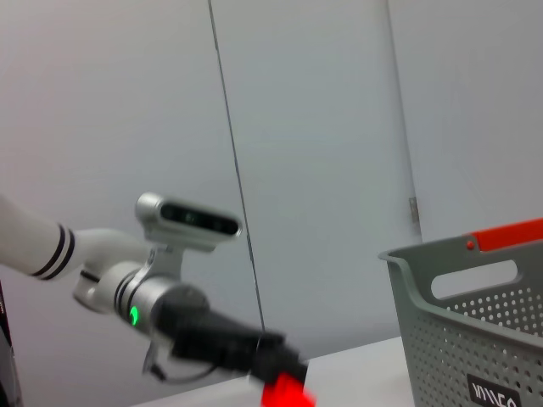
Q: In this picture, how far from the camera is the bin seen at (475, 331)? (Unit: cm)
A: 38.7 cm.
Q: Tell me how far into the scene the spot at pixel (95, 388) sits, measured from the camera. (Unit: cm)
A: 86.5 cm.
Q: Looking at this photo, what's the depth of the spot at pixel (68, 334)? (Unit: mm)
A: 858 mm.
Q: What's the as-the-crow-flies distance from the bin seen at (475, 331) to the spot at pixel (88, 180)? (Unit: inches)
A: 26.4 in.
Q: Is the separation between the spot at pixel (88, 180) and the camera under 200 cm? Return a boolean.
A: True
